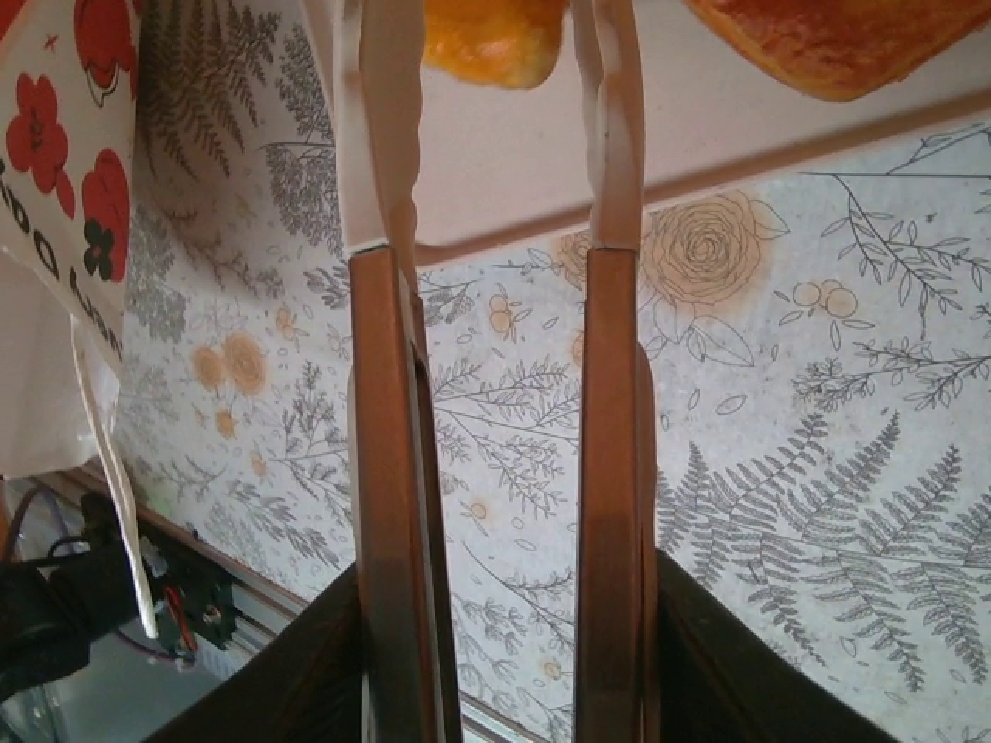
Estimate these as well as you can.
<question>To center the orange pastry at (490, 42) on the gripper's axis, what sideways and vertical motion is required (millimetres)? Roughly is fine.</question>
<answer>4 millimeters to the left, then 79 millimeters up.</answer>
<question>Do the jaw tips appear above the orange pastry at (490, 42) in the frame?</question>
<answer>No.</answer>
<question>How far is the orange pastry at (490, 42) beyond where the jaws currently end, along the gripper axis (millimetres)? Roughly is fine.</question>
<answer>Approximately 112 millimeters.</answer>
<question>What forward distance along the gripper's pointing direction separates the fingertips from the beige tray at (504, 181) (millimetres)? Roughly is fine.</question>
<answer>Approximately 177 millimeters.</answer>
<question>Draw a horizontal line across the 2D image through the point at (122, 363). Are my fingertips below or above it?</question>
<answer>Below.</answer>
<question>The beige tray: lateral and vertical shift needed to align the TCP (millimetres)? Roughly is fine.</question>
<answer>0 millimeters to the left, then 33 millimeters up.</answer>
